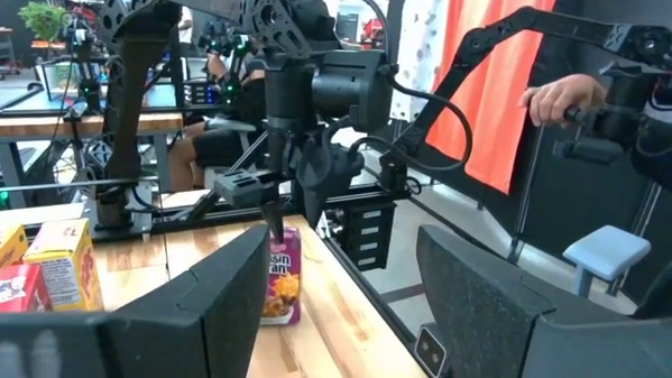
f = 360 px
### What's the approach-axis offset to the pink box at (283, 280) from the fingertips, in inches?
About 11.6 in.

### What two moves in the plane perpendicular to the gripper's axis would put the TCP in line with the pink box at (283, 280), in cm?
Move 5.2 cm left and 22.3 cm down.

